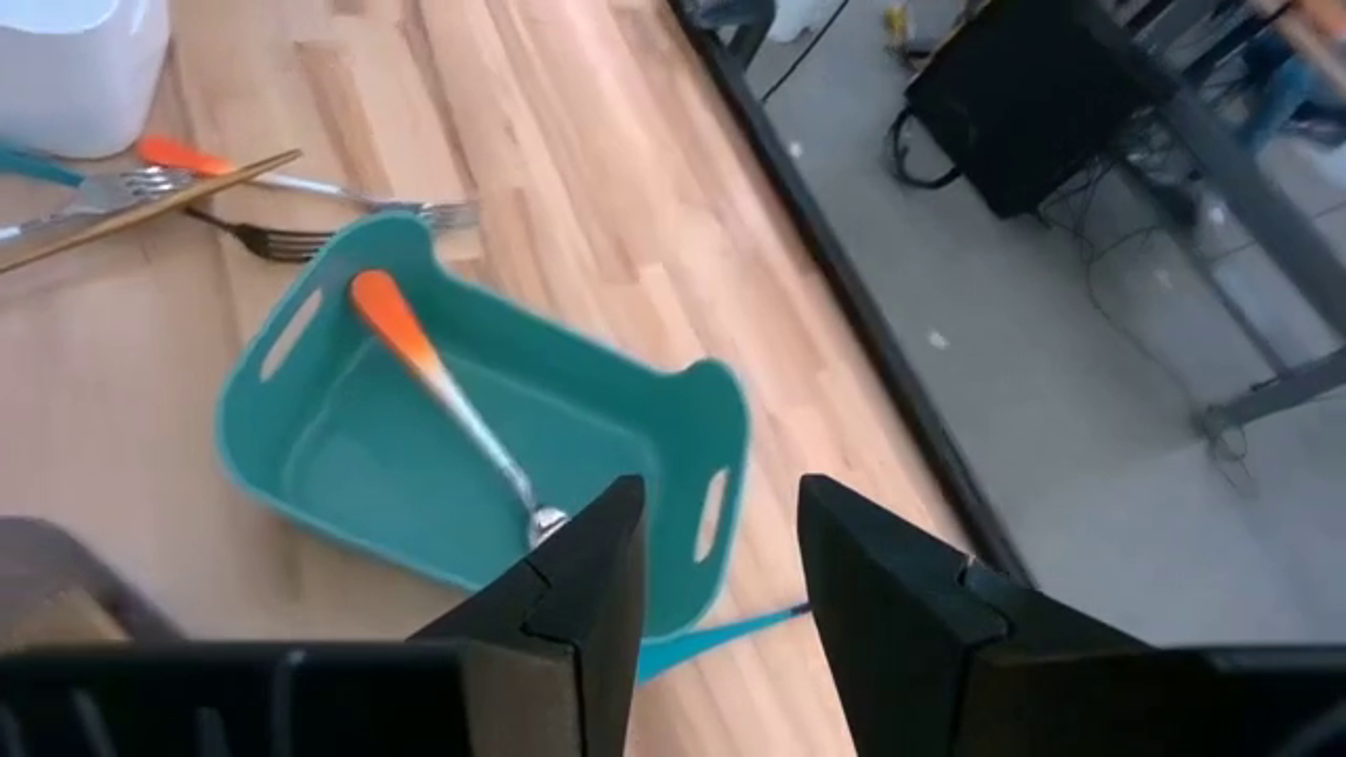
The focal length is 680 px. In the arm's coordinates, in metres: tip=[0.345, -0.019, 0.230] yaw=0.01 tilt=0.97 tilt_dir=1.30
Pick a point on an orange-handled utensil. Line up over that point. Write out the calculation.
Orange-handled utensil: pixel (375, 295)
Where the gripper would land: (489, 688)
Gap right in the image ≈ -0.082 m
Gap up in the image ≈ 0.157 m
Image right, in the arm's axes = (cos(yaw), sin(yaw)) = (cos(0.01), sin(0.01)) = (1.000, 0.010)
Image up, in the arm's axes = (-sin(yaw), cos(yaw)) = (-0.010, 1.000)
Move = gap right × image right + gap up × image up = -0.082 × (1.000, 0.010) + 0.157 × (-0.010, 1.000) = (-0.084, 0.156) m
New position = tip + move = (0.345, -0.019) + (-0.084, 0.156) = (0.261, 0.137) m
Distance to move = √((-0.084)² + 0.156²) = 0.177 m
Lined up before moving (within 0.02 m)? 0.177 ≥ 0.02, so no
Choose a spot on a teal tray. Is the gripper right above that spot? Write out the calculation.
Teal tray: pixel (343, 448)
Where the gripper would land: (489, 688)
Gap right in the image ≈ -0.083 m
Gap up in the image ≈ 0.099 m
Image right, in the arm's axes = (cos(yaw), sin(yaw)) = (cos(0.01), sin(0.01)) = (1.000, 0.010)
Image up, in the arm's axes = (-sin(yaw), cos(yaw)) = (-0.010, 1.000)
Move = gap right × image right + gap up × image up = -0.083 × (1.000, 0.010) + 0.099 × (-0.010, 1.000) = (-0.084, 0.098) m
New position = tip + move = (0.345, -0.019) + (-0.084, 0.098) = (0.261, 0.079) m
Distance to move = √((-0.084)² + 0.098²) = 0.129 m
Lined up (within 0.02 m)? 0.129 ≥ 0.02, so no
